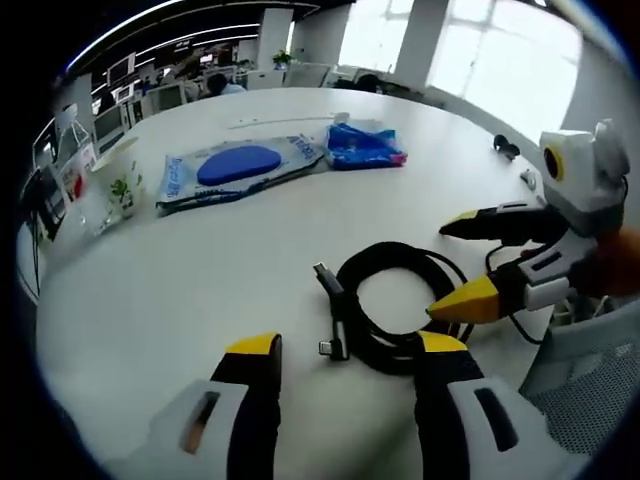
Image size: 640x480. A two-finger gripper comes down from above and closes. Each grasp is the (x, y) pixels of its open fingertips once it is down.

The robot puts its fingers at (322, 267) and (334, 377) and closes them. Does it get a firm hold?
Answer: Yes

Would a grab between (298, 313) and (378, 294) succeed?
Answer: Yes

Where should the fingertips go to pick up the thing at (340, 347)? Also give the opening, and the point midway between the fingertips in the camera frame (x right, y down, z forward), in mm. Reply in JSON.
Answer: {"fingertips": [[313, 375], [366, 294]], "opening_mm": 69, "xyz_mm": [2, 55, 130]}

